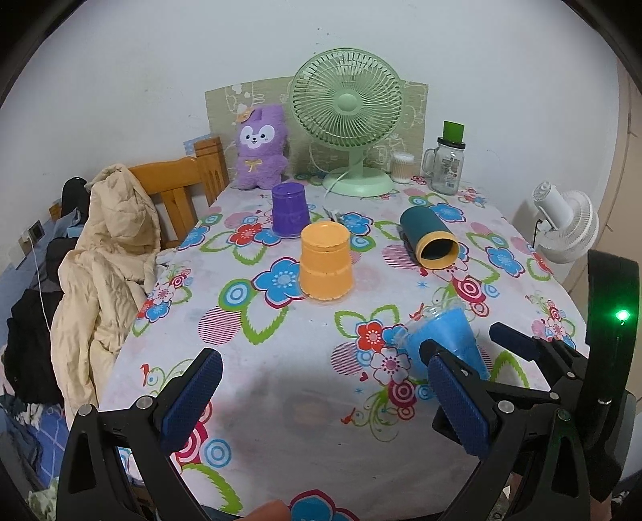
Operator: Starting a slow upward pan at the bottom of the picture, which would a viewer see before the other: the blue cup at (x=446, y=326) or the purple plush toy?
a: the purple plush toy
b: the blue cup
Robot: b: the blue cup
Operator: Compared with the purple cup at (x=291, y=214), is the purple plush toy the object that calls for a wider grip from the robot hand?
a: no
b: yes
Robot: b: yes
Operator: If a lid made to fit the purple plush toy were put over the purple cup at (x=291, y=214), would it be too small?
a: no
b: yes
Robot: a: no
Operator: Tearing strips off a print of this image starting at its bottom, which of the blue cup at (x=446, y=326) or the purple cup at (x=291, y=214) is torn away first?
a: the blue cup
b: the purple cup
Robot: a: the blue cup
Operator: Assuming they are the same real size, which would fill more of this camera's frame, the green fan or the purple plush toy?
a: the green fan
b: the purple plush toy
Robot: a: the green fan
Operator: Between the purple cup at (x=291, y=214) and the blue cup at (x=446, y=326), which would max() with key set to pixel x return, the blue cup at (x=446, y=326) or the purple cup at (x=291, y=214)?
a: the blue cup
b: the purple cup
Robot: a: the blue cup
